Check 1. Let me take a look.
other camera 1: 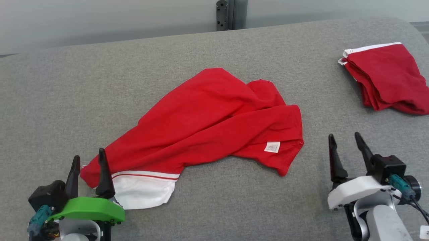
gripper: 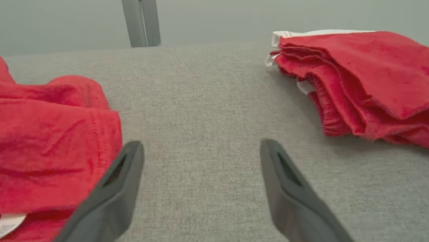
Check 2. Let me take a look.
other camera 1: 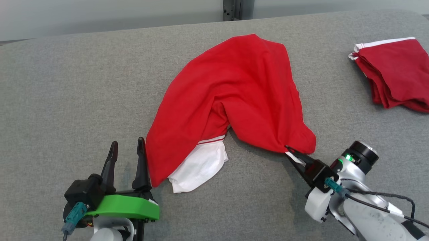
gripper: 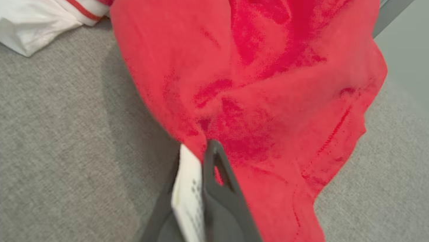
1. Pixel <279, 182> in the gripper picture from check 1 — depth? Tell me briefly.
Maybe 8.8 centimetres.
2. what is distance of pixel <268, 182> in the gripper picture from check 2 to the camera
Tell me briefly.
I'd estimate 12.2 centimetres.
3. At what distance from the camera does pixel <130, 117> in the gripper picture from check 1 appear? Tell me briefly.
The camera is 25.2 centimetres from pixel <130, 117> in the gripper picture from check 1.
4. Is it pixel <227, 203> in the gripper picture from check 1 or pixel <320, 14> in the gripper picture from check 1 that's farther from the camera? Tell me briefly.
Pixel <320, 14> in the gripper picture from check 1 is the farther one.
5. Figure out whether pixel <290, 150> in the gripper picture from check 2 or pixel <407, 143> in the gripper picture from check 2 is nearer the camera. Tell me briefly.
It's pixel <290, 150> in the gripper picture from check 2.
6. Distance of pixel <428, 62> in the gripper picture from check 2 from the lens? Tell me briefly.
It's 56.2 centimetres away.
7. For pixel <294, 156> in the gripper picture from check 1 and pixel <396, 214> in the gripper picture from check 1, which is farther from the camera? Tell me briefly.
Pixel <294, 156> in the gripper picture from check 1 is the farther one.
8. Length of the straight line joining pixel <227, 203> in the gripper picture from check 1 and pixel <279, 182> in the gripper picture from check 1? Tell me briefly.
I'd say 10.6 centimetres.
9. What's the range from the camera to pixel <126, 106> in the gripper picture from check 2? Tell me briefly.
Maybe 15.0 centimetres.
